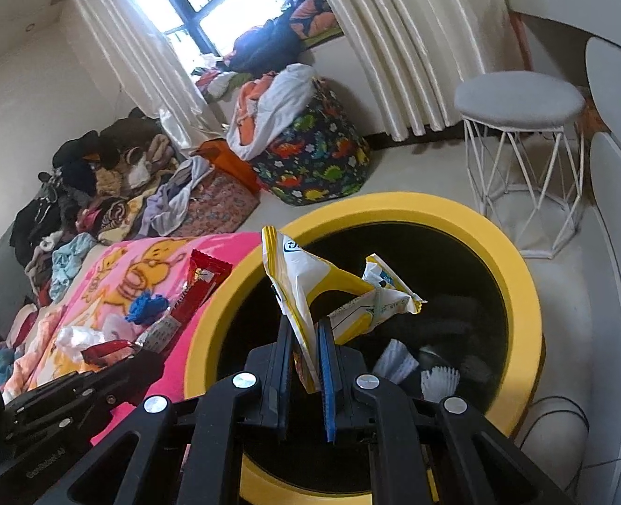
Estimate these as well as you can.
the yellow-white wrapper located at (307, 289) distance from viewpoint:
5 inches.
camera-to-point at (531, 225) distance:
27 inches.
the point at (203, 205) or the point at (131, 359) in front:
The point at (131, 359).
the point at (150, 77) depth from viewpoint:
53 inches.
